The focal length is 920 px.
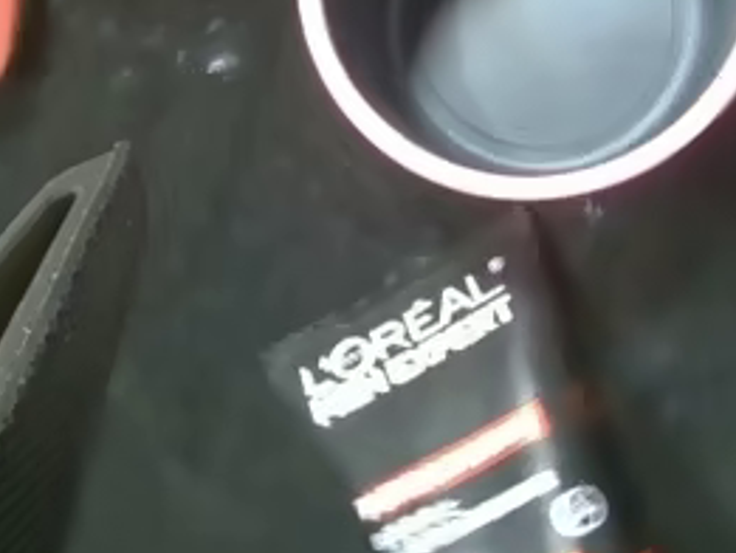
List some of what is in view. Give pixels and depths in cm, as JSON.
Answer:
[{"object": "tube", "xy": [461, 452], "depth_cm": 20.4}]

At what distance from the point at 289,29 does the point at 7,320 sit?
14.8 centimetres

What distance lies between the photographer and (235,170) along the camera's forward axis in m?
0.24

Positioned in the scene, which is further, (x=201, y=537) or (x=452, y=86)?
(x=201, y=537)

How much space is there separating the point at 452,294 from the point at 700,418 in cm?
6.5

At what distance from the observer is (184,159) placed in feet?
0.79

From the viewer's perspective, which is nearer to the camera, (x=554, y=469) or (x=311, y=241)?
(x=554, y=469)

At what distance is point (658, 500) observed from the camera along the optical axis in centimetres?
21.6

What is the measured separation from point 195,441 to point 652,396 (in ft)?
0.38

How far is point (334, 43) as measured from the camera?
173mm

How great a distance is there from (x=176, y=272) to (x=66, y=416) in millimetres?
143

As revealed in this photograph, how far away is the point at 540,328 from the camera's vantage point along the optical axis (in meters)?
0.21

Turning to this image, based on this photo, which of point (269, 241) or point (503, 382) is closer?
point (503, 382)

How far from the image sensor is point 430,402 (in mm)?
211

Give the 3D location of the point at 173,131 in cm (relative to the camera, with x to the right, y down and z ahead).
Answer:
(-5.1, -3.8, 24.0)

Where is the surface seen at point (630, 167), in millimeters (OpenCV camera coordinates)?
(47, -19, 162)

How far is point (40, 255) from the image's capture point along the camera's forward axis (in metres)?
0.11

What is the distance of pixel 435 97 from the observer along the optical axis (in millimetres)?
223
